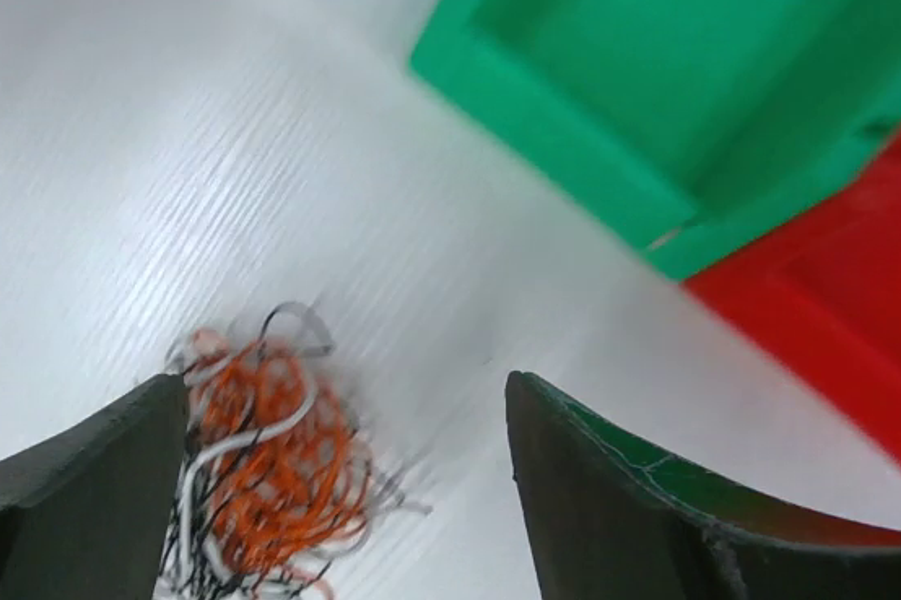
Which vertical rule-of-thirds line is the red bin near x=887, y=295 nearer to: left or right?
Options: right | left

right

If something struck the red bin near x=887, y=295 on its right as seen in the photo, would the red bin near x=887, y=295 move toward the middle or the edge of the frame?
Options: the middle | the edge

the middle

